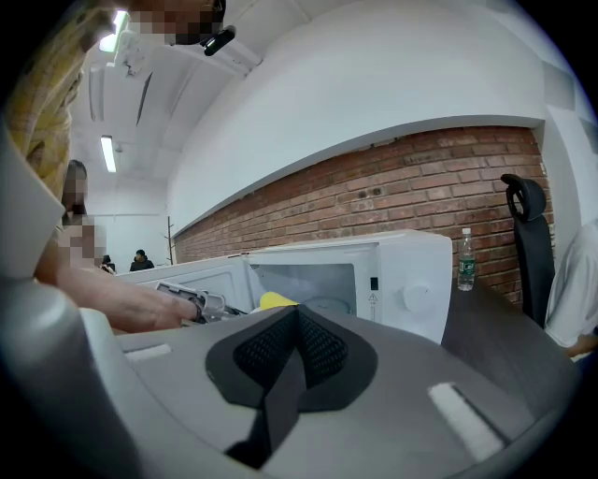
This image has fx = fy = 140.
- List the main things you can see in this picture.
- A white microwave, a yellow object, a plastic bottle, a black chair, a brick wall, ceiling lights, several people and parts of robotic equipment are in view.
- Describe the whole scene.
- A fisheye view shows an indoor room with white walls, a strip of red brick and bright ceiling lights. An open white microwave sits in the middle with a yellow object in front of its opening, and a person in a yellow patterned top leans in from the left. Other people are partly visible in the background and at the right edge, near a black chair.
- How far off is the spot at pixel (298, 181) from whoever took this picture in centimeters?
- 83.0 cm
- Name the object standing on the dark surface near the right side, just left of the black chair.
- A clear plastic bottle with a green label.
